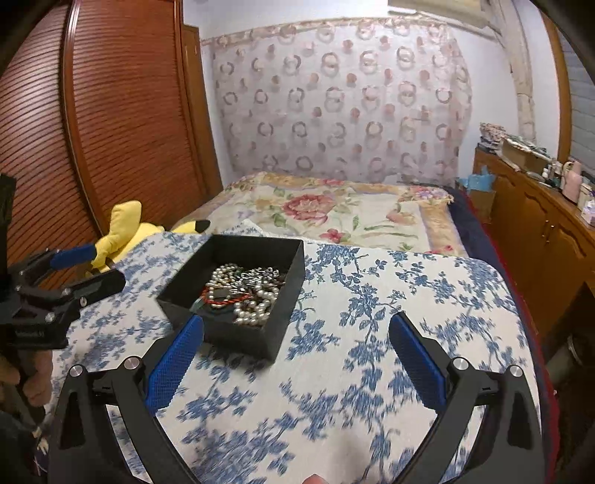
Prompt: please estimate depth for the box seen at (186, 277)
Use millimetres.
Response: Its depth is about 249mm.

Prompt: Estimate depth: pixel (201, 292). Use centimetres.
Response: Looks like 27.4cm.

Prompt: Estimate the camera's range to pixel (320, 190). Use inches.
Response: It's 49.5in away.

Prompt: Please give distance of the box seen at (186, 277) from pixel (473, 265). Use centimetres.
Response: About 39.6cm apart.

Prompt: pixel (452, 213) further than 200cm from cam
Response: No

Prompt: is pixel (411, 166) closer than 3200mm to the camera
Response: Yes

